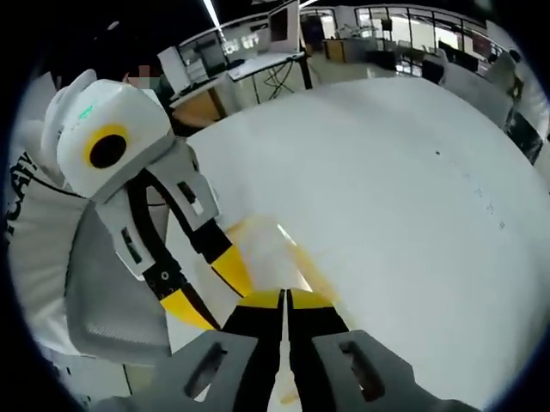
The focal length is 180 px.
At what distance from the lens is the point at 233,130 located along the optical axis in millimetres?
487

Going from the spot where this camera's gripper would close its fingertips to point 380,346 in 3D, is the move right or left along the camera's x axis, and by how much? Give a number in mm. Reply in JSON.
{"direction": "right", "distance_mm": 22}

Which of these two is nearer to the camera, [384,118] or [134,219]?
[134,219]

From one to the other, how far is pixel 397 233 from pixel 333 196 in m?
0.11

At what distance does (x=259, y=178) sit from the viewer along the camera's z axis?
13.06 inches

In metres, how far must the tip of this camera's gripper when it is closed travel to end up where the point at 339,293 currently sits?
0.09

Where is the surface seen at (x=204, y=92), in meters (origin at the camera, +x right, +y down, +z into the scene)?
(-0.780, -1.201, 1.458)

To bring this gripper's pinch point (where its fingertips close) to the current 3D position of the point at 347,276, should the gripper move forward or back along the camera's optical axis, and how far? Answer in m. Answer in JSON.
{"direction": "forward", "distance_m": 0.069}

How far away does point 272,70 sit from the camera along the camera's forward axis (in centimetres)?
79.5

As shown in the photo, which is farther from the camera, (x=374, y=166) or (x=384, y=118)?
(x=384, y=118)

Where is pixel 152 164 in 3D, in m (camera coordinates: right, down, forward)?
(-0.086, -0.030, 0.097)

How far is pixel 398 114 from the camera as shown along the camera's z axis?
36.2 centimetres

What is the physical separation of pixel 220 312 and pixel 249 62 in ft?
2.85

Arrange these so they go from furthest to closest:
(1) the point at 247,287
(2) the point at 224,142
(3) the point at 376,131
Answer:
(2) the point at 224,142 → (3) the point at 376,131 → (1) the point at 247,287

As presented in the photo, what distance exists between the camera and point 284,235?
0.823 ft

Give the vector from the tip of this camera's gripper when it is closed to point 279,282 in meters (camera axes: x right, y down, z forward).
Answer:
(-0.013, 0.036, 0.086)

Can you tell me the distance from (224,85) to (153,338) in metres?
2.21

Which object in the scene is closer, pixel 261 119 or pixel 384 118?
pixel 384 118

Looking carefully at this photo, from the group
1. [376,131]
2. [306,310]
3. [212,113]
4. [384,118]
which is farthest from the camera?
[212,113]

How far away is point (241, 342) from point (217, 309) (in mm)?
196

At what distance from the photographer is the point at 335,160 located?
0.31 meters

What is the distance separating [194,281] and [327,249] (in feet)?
0.66

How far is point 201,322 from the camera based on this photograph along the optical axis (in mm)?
101

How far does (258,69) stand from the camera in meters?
0.47

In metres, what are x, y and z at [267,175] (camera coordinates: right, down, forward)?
(-0.025, -0.063, 0.330)

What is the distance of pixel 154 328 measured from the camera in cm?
20.2

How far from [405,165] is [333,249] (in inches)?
8.16
